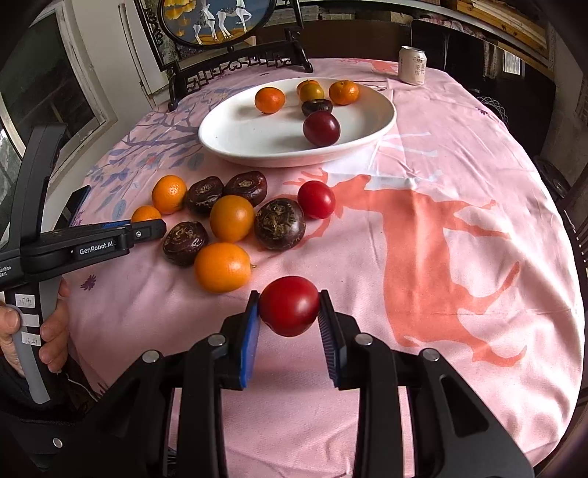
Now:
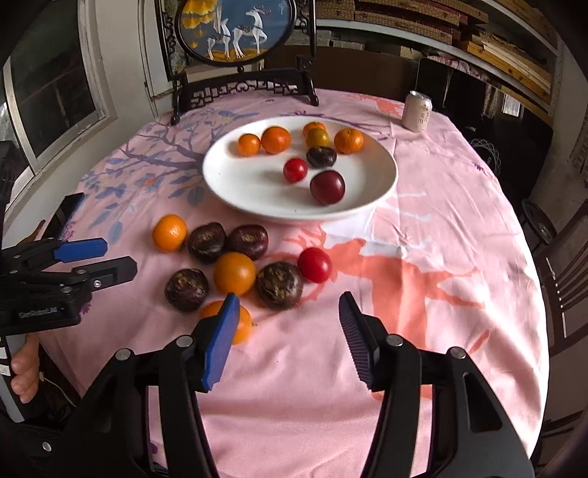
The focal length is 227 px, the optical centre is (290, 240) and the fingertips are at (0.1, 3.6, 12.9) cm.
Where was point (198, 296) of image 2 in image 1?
[195, 246]
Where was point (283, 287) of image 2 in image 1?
[282, 221]
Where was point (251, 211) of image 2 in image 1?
[246, 156]
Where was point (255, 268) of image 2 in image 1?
[253, 209]
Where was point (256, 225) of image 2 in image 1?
[253, 171]
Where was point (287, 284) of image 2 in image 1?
[286, 218]
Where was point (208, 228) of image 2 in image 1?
[205, 181]
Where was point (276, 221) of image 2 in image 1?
[273, 165]
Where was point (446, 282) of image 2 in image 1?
[464, 211]
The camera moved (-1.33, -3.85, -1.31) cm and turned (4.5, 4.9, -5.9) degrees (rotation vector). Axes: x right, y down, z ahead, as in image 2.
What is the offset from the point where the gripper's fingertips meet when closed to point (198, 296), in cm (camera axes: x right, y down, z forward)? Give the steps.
Match in image 1: (195, 246)
Lens distortion: too large to triangulate
Depth ~ 17.4 cm
Right of the camera ~ -7.7 cm
Down from the camera ~ 4.7 cm
From the fingertips = (right, down, depth) - fingertips = (-7.7, 4.7, 17.4) - (0.1, 3.6, 12.9) = (-7.8, 1.1, 4.5) cm
Would the fingertips close on that exact spot? no
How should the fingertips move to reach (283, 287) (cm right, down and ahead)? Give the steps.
Match in image 1: (282, 221)
Lens distortion: small
Without the rotation = (282, 221) rotated by (-4.5, -4.9, 5.9) degrees = (264, 237)
Parallax in y = 237 - 287 = -50 px
Pixels from centre = 237 - 240 = -3 px
Depth = (focal length * move down - pixels from centre * move ahead) / parallax = (227 * (-3.85) - (-3) * (-1.31)) / (-50) = (-873.95 - 3.93) / (-50) = -877.88 / (-50) = 17.6 cm
Right of the camera = (x - centre x) * depth / focal length = (283 - 290) * 17.6 / 227 = -0.5 cm
Down from the camera = (y - centre y) * depth / focal length = (287 - 240) * 17.6 / 227 = 3.6 cm
From the fingertips = (right, down, depth) - fingertips = (-0.5, 3.6, 17.6) - (0.1, 3.6, 12.9) = (-0.6, 0.0, 4.7) cm
Would the fingertips close on that exact spot? no
